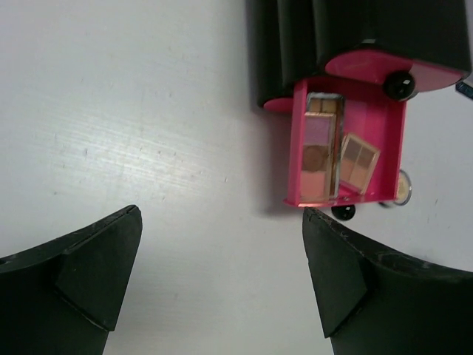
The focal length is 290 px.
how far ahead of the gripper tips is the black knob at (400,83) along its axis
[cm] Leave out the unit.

18.3

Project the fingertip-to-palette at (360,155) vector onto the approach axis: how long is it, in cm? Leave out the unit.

19.4

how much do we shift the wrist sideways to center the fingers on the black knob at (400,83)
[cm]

right 17.7

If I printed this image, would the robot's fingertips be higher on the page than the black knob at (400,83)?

no

